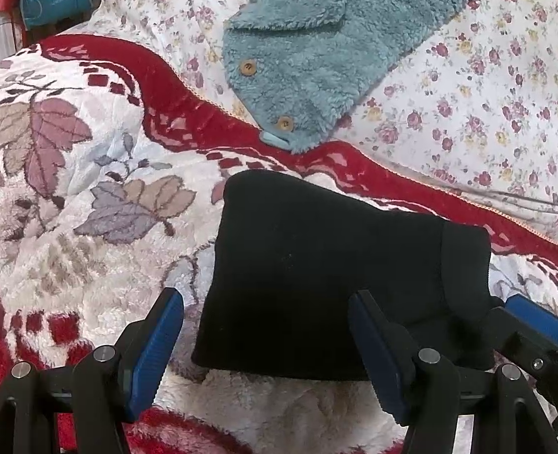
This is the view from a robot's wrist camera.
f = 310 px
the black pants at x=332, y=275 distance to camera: 7 inches
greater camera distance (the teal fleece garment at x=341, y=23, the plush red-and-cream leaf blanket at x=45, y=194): The teal fleece garment
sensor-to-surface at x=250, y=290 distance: 6 inches
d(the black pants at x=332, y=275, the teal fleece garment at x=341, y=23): 17 inches
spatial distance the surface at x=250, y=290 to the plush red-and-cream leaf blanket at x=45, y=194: 11 inches
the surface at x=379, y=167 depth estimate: 18 inches
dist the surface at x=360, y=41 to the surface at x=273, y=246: 16 inches
